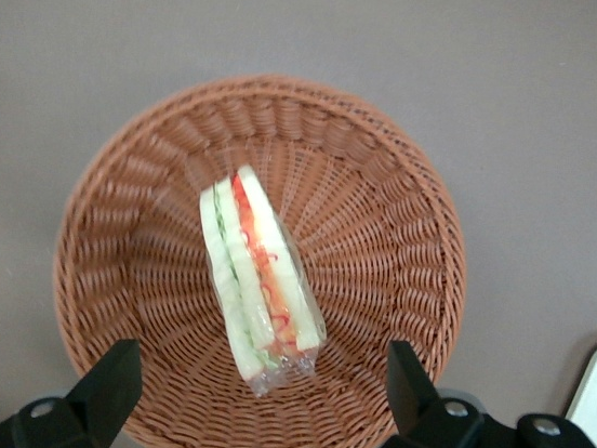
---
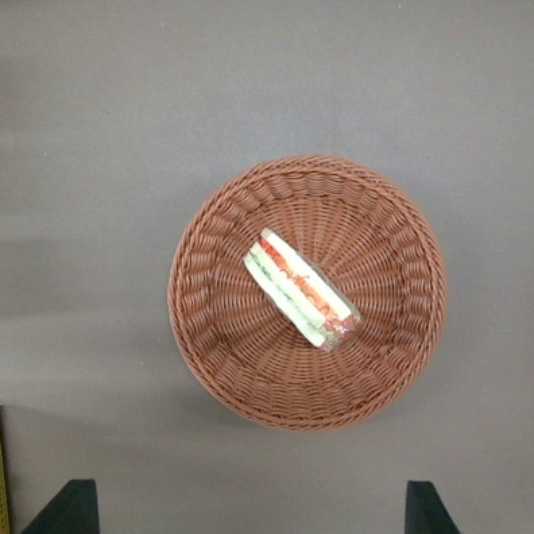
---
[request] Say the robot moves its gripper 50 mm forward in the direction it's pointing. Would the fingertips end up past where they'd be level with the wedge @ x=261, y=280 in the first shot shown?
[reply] no
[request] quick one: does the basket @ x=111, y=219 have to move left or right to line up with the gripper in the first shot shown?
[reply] right
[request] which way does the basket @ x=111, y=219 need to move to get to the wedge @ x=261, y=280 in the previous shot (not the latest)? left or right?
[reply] right
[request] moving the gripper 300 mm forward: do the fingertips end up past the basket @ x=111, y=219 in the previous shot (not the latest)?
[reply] yes
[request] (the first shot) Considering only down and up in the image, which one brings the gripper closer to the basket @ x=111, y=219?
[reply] up
